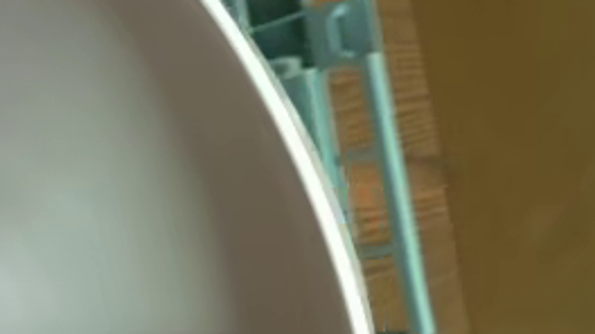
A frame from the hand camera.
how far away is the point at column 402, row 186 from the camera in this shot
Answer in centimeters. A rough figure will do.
approx. 38 cm

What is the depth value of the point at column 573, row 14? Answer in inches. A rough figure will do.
approx. 21 in

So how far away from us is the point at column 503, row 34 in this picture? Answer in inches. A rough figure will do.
approx. 22 in

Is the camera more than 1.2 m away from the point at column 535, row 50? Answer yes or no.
no

